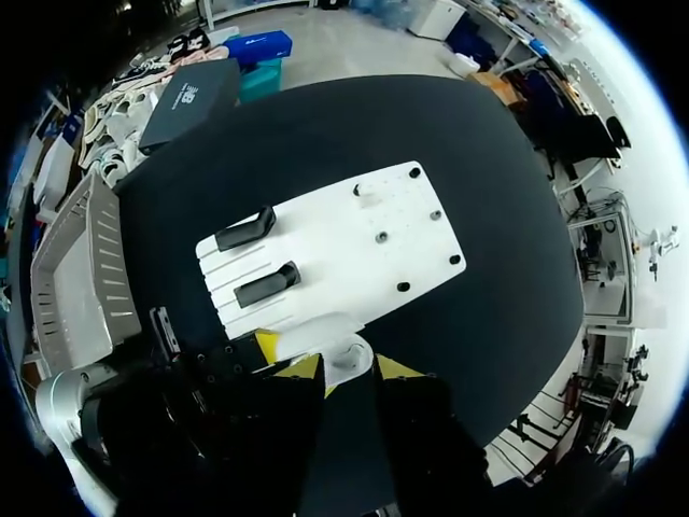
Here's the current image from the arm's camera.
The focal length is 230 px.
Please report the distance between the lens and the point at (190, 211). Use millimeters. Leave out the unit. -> 225
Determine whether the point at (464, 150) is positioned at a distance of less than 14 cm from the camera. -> No
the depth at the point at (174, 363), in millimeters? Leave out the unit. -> 95
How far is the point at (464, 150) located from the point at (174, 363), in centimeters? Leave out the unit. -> 43.5
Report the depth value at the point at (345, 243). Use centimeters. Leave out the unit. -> 24.5
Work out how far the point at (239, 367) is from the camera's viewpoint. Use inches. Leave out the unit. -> 4.4
